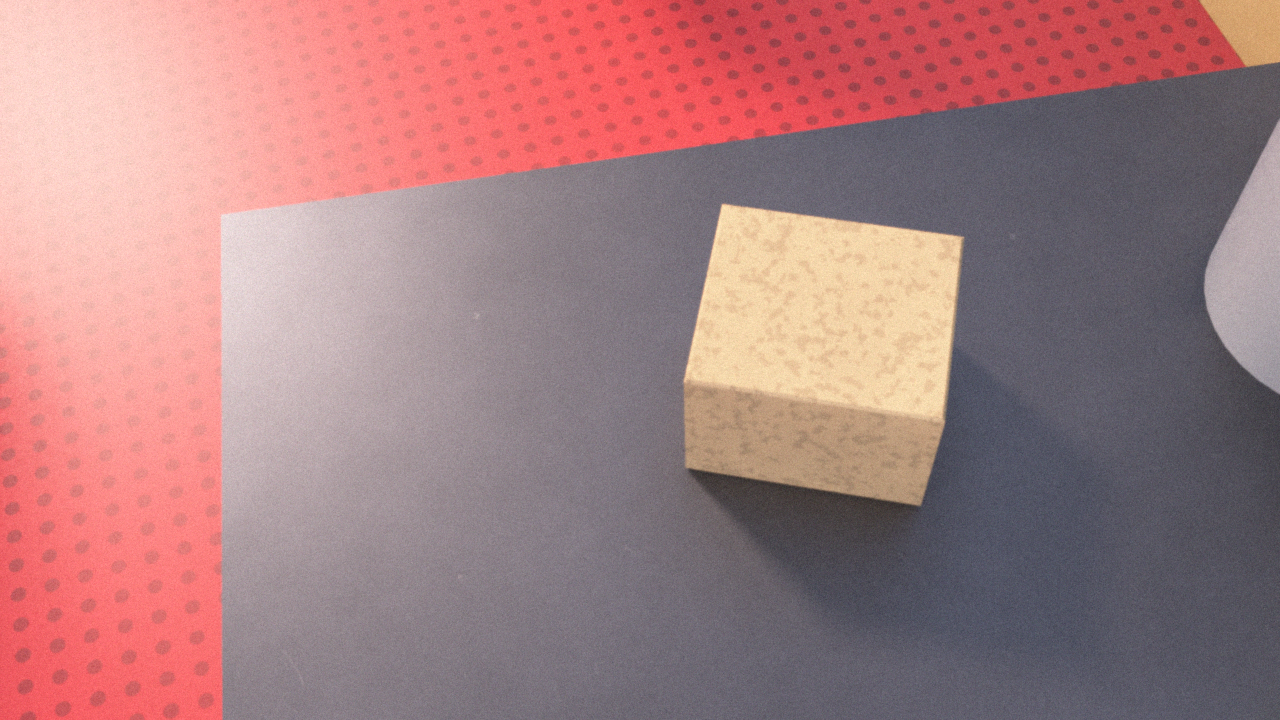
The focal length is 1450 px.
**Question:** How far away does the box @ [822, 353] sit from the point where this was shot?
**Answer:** 37.2 cm

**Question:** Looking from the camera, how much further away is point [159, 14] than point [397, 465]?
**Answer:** 10.3 cm

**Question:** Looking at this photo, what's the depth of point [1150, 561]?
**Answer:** 39.0 cm

